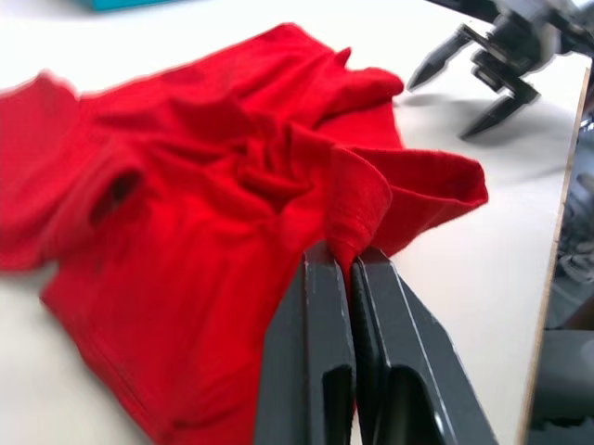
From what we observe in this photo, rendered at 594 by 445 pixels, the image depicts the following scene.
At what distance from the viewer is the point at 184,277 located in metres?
0.174

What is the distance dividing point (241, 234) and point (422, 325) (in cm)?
14.6

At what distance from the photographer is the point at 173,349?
155 millimetres

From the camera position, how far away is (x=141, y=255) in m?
0.178

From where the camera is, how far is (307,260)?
75 mm

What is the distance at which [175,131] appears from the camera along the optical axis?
25.3cm

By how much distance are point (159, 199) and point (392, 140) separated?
186mm

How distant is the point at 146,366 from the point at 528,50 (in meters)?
0.366

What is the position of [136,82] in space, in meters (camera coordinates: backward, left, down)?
(-0.305, 0.135, -0.118)

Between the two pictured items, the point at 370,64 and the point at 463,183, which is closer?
the point at 463,183

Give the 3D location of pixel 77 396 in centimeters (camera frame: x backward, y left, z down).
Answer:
(-14.9, 9.0, 7.2)

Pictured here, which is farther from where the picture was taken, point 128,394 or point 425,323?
point 128,394

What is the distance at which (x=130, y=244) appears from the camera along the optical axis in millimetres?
181

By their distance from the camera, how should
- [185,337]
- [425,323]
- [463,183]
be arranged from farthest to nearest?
[185,337] > [463,183] > [425,323]

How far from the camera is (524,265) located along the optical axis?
0.761 ft

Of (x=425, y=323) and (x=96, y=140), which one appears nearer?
(x=425, y=323)

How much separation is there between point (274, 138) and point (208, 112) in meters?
0.053

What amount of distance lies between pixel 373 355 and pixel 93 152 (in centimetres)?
23.1

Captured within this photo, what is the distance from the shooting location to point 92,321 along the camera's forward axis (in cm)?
16.3

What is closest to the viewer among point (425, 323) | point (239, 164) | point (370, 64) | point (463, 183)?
point (425, 323)

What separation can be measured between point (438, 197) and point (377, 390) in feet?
0.225

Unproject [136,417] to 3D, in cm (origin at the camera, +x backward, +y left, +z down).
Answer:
(-14.1, 6.2, 7.7)

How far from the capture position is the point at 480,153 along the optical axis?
311mm
